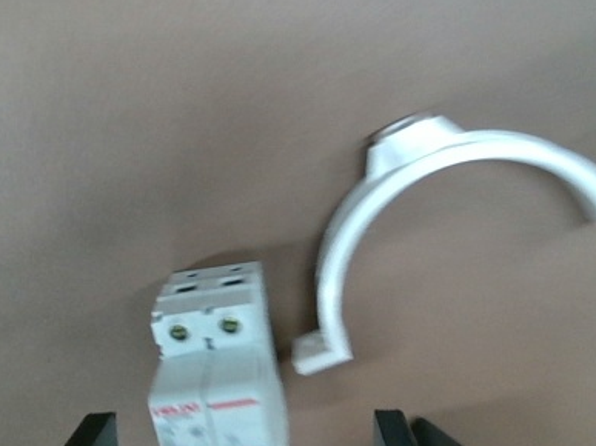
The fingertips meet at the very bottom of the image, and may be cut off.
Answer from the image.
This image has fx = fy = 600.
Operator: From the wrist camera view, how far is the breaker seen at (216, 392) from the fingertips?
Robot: 2.6 centimetres
